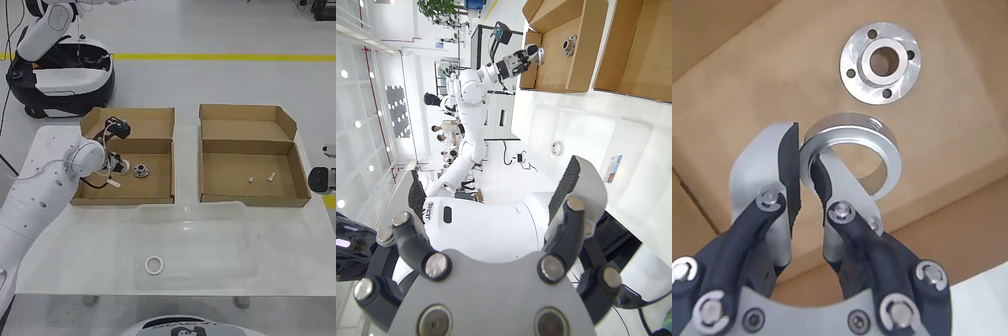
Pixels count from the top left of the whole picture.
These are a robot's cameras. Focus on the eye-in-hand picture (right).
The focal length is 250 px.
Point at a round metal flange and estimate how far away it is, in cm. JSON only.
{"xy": [857, 54], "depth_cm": 17.4}
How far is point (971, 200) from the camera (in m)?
0.188
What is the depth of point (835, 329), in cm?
5.6
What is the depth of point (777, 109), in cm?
19.6
